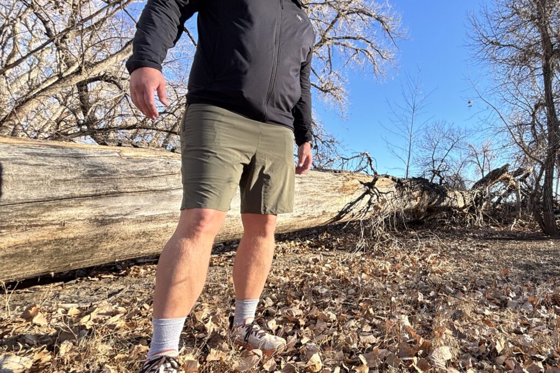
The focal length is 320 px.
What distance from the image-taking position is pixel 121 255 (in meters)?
2.93

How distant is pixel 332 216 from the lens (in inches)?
184

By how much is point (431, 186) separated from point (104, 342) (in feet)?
19.9

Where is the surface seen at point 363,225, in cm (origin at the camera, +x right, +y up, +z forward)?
(144, -66, 553)

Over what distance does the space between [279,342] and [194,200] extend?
886 millimetres

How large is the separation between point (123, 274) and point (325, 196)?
2643mm

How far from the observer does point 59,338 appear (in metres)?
1.76

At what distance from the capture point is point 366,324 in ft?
7.13

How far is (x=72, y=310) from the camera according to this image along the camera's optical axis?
215 centimetres

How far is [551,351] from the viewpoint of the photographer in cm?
189

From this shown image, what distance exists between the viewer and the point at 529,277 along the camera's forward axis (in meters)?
3.63

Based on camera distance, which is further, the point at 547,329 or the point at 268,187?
the point at 547,329

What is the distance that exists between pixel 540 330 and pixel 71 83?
6.39m

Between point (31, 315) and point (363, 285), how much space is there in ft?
8.38

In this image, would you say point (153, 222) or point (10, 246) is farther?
point (153, 222)

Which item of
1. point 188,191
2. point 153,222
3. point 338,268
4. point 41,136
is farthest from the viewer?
point 41,136

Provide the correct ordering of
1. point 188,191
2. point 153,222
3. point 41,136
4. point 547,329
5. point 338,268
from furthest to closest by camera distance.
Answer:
point 41,136 → point 338,268 → point 153,222 → point 547,329 → point 188,191

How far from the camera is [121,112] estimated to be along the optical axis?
6.21m

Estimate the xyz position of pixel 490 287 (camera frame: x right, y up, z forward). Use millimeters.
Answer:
(2073, -992, 3164)

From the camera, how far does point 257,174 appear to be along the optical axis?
1629 mm

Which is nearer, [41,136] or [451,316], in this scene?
[451,316]

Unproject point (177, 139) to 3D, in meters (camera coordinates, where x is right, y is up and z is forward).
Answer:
(-2.14, 0.98, 6.72)

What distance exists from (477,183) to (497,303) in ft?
17.1
